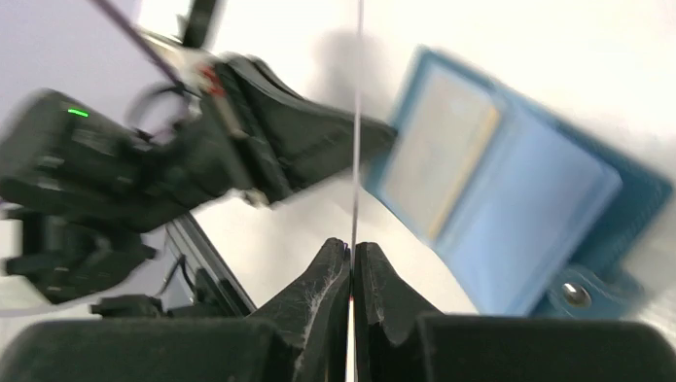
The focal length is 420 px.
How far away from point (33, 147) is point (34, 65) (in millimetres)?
462

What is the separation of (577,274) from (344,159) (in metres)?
0.15

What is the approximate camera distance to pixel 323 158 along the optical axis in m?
0.28

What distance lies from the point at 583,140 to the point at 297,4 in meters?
0.30

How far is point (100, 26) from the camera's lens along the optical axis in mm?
624

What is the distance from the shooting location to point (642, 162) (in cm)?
16.8

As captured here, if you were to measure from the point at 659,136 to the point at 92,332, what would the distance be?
202 millimetres

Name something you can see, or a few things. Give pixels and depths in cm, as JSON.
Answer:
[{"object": "pale insert", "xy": [437, 150], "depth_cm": 25.6}]

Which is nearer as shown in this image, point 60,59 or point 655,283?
point 655,283

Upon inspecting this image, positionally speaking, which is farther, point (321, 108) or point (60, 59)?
point (60, 59)

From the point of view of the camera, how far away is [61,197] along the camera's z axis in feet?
0.86

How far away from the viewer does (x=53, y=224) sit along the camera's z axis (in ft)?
0.99

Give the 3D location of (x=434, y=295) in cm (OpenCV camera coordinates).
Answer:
(6.1, 6.6, 26.3)

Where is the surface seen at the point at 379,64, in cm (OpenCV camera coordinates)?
(3.1, -9.2, 30.6)

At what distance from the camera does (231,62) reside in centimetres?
26.9

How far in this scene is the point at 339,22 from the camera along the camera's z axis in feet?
1.14

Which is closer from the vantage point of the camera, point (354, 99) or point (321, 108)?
point (321, 108)

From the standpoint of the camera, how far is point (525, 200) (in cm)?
20.2
